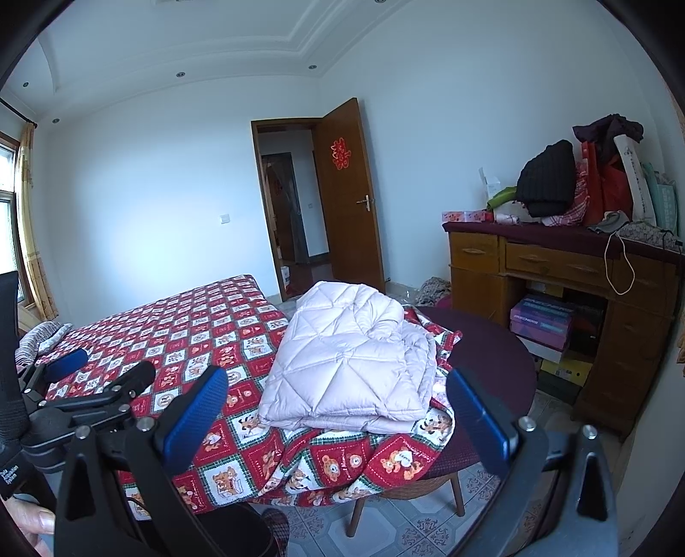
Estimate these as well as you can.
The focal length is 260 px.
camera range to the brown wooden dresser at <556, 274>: 0.8 m
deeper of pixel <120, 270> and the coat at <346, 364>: pixel <120, 270>
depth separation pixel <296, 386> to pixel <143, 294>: 1.8 m
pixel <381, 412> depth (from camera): 0.3 m
